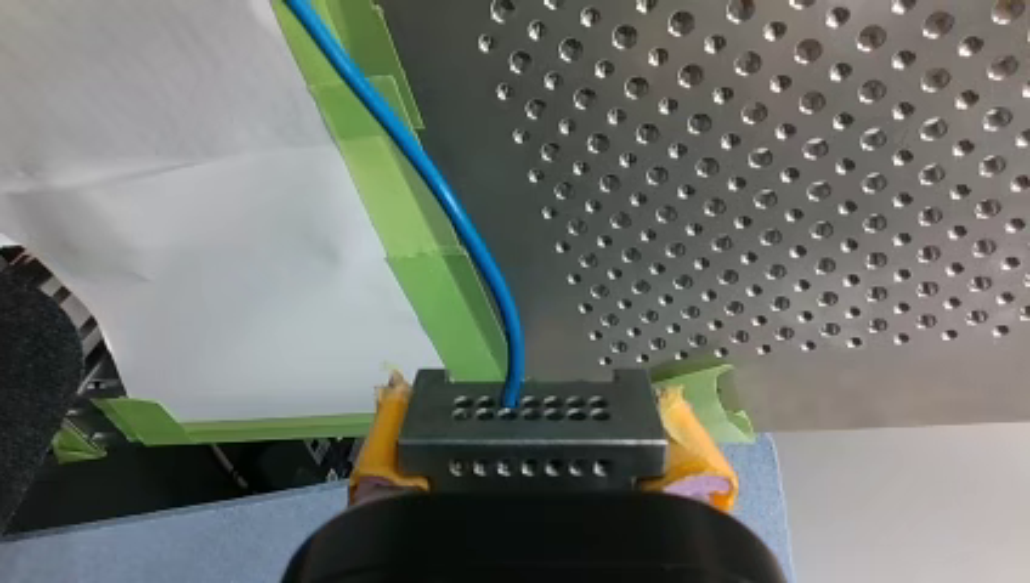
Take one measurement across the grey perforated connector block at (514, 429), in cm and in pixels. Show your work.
True span ≈ 3.9 cm
Endpoints: (402, 429), (661, 429)
Span in the image = 661 - 402 = 259 px
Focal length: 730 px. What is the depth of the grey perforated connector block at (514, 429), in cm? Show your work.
Depth = focal length * true span / span in the image = 730 * 3.9 / 259 = 11.0 cm
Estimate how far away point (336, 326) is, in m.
0.418
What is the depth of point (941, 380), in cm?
35.6
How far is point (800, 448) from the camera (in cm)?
42.3
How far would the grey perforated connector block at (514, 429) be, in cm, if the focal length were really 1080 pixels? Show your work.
Depth = focal length * true span / span in the image = 1080 * 3.9 / 259 = 16.3 cm
